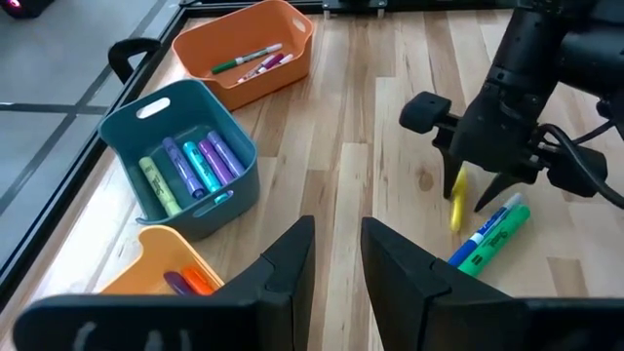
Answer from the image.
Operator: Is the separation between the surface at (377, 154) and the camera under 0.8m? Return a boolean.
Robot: true
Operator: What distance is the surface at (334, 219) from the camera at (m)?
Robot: 0.378m
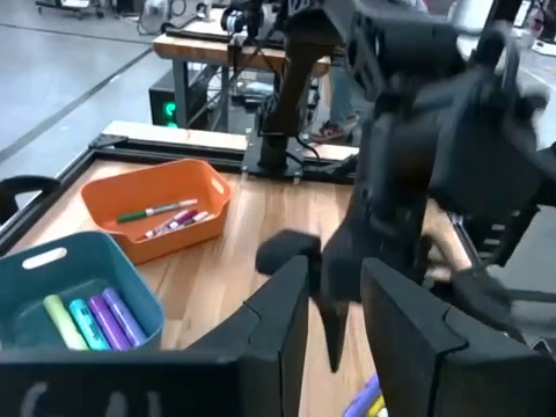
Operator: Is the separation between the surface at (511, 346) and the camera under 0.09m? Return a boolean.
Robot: true
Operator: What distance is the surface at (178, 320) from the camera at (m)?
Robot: 0.494m
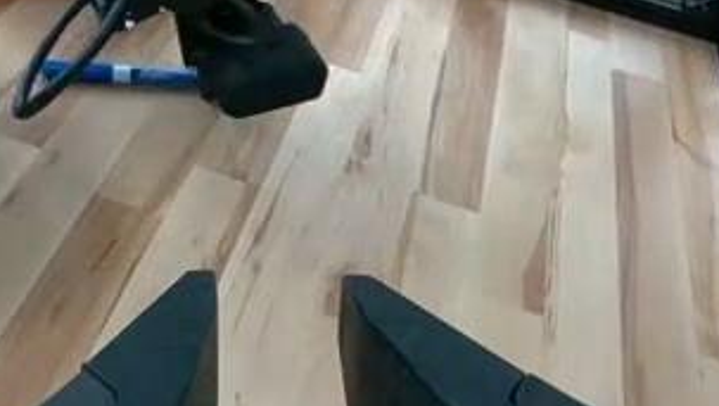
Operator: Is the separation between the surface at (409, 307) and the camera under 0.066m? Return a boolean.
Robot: false
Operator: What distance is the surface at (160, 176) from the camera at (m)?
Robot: 0.452m
